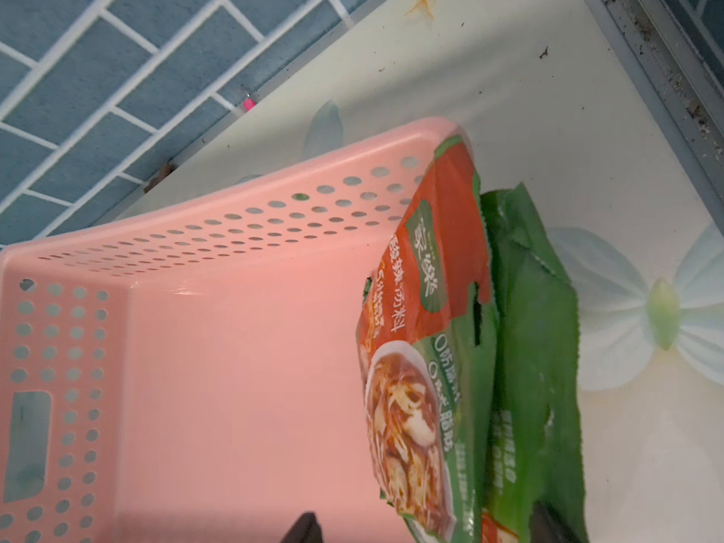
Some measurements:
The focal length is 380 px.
To be level with the pink basket located at (224, 368), the gripper must still advance seven inches.
To center on the pink basket located at (224, 368), the arm must translate left.
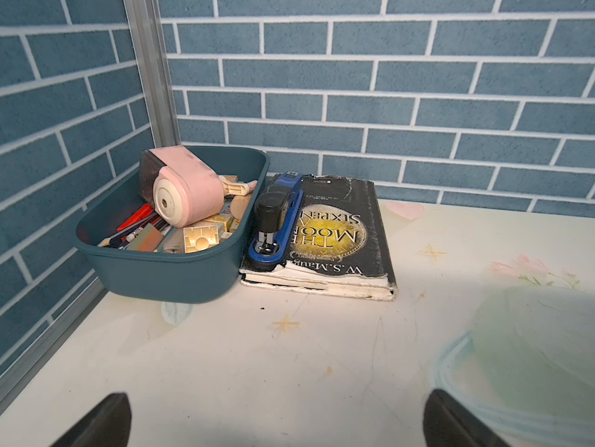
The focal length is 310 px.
To be level with the blue tray located at (174, 270), the gripper must still advance six inches.
To center on the book located at (340, 231), the arm must translate right.
